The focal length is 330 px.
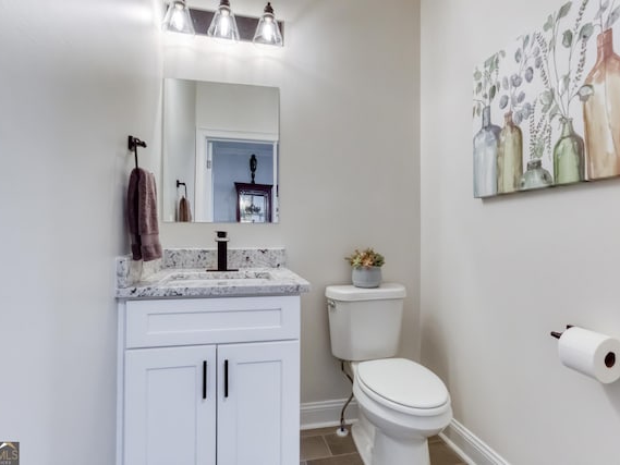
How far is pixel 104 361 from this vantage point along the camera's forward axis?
1055mm

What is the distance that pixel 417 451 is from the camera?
4.42 ft

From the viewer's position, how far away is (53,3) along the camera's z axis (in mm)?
730

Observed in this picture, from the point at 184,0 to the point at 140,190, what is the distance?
1.20 meters

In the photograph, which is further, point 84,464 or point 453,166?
point 453,166

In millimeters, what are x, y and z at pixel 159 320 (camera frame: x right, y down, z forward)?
(-551, 323, 1198)

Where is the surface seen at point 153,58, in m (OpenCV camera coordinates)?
(-0.77, -0.86, 1.61)

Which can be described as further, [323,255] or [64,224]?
[323,255]

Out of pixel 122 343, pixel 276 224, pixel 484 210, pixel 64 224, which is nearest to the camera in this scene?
pixel 64 224

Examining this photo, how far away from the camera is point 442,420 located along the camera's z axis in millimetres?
1245

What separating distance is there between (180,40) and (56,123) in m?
1.33

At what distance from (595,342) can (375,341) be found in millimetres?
945

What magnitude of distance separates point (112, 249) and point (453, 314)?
5.30 feet

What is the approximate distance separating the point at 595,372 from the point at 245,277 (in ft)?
4.42

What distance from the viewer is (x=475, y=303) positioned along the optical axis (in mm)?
1603

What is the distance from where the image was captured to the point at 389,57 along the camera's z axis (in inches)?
80.8

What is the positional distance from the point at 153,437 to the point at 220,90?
1673 mm

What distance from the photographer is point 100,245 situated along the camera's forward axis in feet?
3.37

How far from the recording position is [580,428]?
1.11m

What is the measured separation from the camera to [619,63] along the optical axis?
978 mm

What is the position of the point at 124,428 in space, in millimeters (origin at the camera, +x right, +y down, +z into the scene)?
(-659, 697, 1159)

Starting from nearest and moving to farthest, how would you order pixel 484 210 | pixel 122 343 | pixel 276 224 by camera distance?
pixel 122 343 → pixel 484 210 → pixel 276 224
